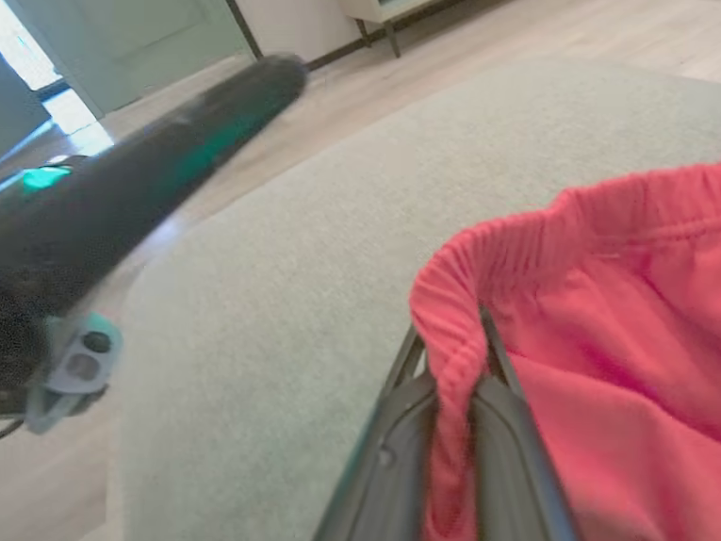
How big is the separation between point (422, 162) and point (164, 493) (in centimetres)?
26.7

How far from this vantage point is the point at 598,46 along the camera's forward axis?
1.276m

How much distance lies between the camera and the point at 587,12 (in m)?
1.496

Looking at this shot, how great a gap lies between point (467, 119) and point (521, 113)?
49mm

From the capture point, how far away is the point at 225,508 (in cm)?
21.7

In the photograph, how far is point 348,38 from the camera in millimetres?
2089

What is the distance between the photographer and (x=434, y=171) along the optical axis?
0.342 meters

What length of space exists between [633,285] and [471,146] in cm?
24.7

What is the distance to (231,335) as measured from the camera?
308 mm

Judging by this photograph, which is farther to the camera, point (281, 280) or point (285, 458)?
point (281, 280)

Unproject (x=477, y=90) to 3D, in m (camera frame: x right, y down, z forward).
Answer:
(0.114, -0.176, 0.446)

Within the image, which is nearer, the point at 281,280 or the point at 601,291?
the point at 601,291

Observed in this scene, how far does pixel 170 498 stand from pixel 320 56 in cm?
214.2

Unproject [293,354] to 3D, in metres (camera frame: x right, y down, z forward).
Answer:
(-0.035, 0.046, 0.262)

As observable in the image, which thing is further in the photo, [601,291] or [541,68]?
[541,68]

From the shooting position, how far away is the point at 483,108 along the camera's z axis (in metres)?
0.403

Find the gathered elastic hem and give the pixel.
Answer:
[501,234]

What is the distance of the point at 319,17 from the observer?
202.4 cm
